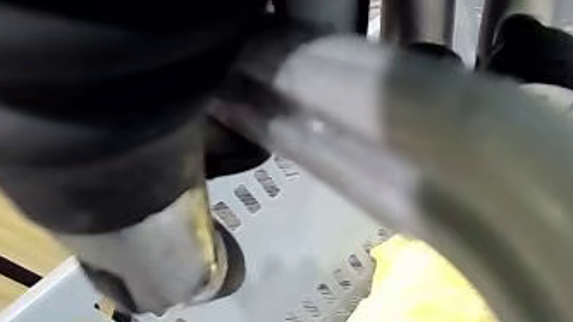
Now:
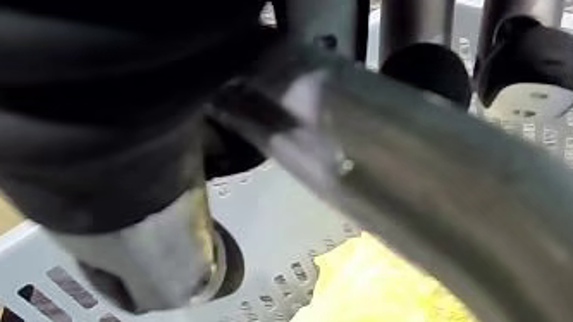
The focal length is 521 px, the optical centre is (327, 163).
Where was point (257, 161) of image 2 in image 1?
on the gripper
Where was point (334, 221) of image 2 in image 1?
hidden
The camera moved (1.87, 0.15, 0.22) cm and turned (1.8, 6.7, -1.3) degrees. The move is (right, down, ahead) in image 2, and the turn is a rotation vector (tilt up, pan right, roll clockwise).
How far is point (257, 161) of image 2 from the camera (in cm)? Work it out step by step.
In image 1: it moves with the camera, so can't triangulate
Estimated depth: about 9.3 cm
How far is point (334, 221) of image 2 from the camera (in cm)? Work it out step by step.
In image 1: hidden, so can't triangulate
Estimated depth: about 31.1 cm
